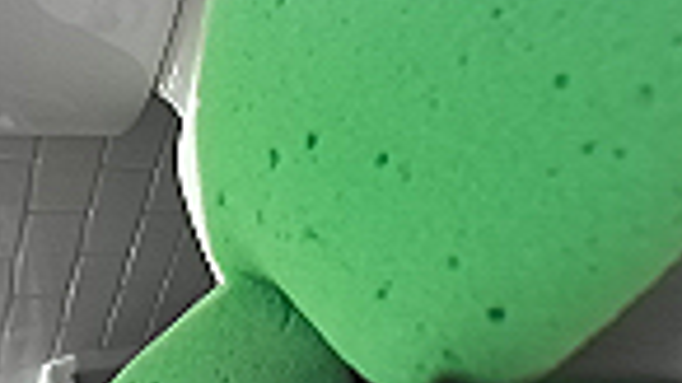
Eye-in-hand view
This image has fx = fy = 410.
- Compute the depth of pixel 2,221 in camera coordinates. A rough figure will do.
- 51cm.
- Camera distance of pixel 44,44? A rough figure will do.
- 31cm.
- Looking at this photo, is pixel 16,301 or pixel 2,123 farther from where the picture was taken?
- Pixel 16,301.
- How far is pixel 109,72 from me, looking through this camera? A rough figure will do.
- 35cm.
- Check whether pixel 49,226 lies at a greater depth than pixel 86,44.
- Yes.
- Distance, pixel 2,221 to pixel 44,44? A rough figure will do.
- 33cm.
